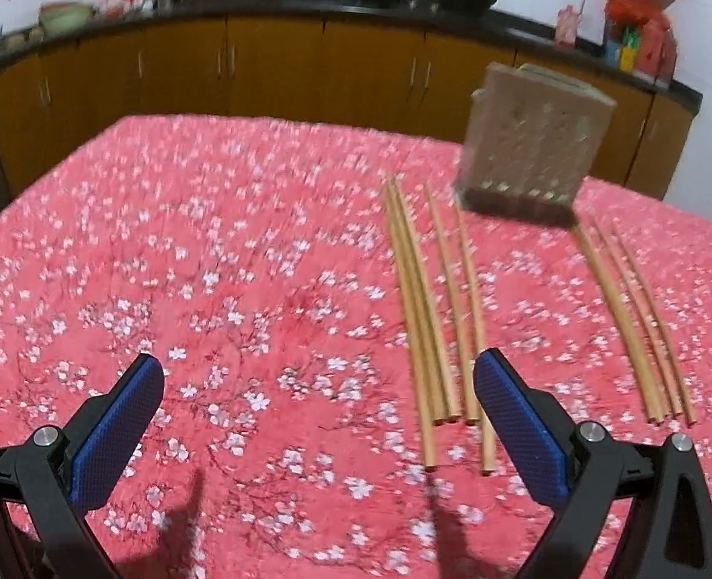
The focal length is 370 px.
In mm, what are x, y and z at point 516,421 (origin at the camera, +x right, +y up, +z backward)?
(43, -36, -89)

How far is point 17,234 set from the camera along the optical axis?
239mm

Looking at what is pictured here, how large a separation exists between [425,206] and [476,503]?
0.261 meters

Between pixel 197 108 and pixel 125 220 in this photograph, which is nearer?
pixel 125 220

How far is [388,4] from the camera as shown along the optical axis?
4.013 ft

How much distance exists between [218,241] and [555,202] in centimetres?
32.1

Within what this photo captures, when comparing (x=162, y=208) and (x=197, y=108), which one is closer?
(x=162, y=208)

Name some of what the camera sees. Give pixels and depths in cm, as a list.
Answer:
- red floral cloth [200,278]: 24.1 cm
- dark counter [260,12]: 105.9 cm
- beige perforated utensil holder [533,151]: 30.0 cm

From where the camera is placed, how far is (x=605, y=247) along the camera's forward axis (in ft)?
1.100

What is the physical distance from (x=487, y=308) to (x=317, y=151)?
263 mm

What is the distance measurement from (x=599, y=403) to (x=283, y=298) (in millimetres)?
225

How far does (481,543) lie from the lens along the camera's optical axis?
0.141 m

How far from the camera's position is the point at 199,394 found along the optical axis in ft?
0.594

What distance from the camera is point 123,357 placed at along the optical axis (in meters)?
0.186

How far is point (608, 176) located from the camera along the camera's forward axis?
1.480 meters

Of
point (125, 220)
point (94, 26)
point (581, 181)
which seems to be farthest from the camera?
point (94, 26)

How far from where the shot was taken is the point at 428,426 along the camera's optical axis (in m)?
0.184

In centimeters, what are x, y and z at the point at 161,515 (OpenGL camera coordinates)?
(-8.4, -10.7, -13.1)
